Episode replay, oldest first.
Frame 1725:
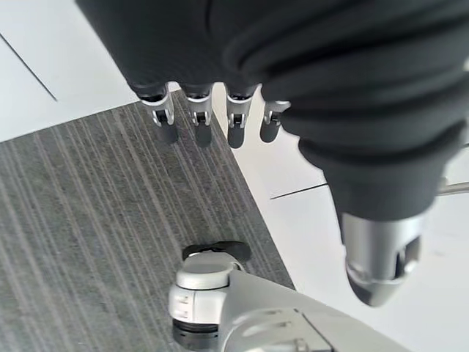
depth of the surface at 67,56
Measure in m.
0.456 m
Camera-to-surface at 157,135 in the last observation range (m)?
0.660 m
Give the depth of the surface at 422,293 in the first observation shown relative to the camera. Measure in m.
0.308 m
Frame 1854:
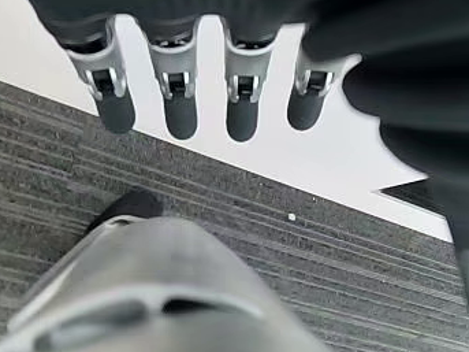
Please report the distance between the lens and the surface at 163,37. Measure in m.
0.134 m
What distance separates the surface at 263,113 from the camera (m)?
0.472 m
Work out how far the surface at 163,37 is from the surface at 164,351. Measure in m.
0.090 m
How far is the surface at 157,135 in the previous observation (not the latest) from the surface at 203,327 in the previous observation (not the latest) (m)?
0.538 m
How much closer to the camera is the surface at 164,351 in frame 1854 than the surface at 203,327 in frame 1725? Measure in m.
0.180 m
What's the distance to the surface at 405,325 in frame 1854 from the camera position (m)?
0.733 m
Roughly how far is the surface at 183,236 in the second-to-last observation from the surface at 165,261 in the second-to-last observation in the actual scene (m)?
0.080 m
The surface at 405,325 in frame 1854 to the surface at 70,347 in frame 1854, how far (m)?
0.758 m
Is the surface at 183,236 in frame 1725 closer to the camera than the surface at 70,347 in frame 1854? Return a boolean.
False
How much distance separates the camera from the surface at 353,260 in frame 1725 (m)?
0.083 m
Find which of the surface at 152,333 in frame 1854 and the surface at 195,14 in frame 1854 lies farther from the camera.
The surface at 152,333 in frame 1854
